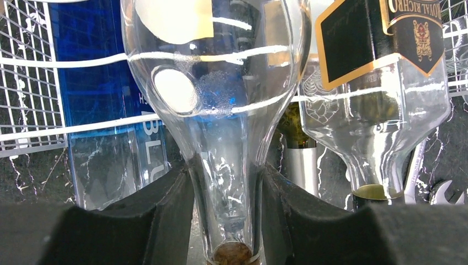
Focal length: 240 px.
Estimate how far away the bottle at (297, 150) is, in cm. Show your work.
Physical span ≈ 3.2 cm
Endpoints: (284, 154), (315, 147)
Span in the image = √((315 - 284)² + (154 - 147)²) = 32 px
Depth = focal length · physical span / span in the image = 240 · 3.2 / 32 = 24.0 cm
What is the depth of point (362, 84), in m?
0.12
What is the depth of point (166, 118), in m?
0.11
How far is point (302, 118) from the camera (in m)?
0.16
